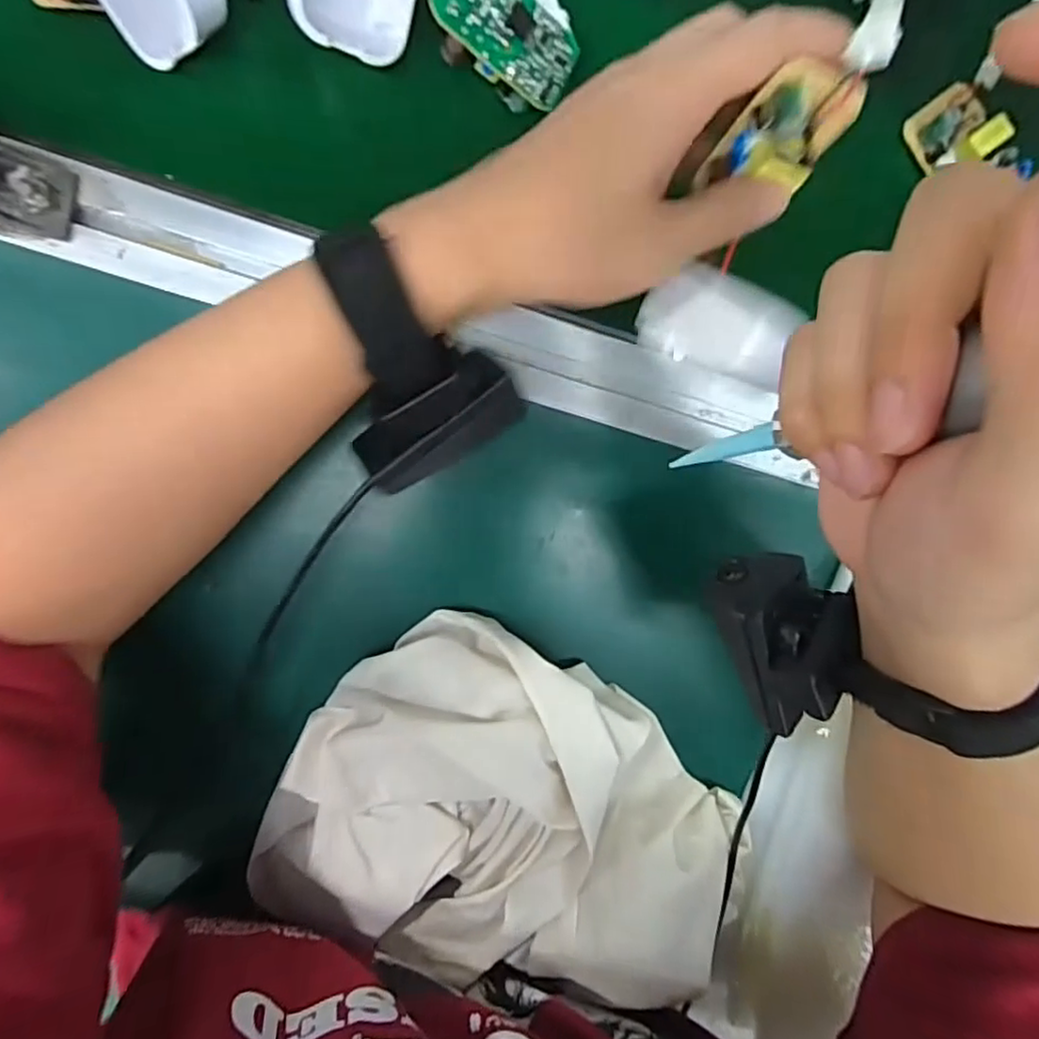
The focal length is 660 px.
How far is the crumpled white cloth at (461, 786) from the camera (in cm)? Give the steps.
Edge pixels: (289, 756), (718, 928)
Physical span ≈ 22.0 cm
Span in the image = √((718 - 289)² + (928 - 756)²) = 462 px
Distance = focal length · physical span / span in the image = 660 · 22.0 / 462 = 31.4 cm
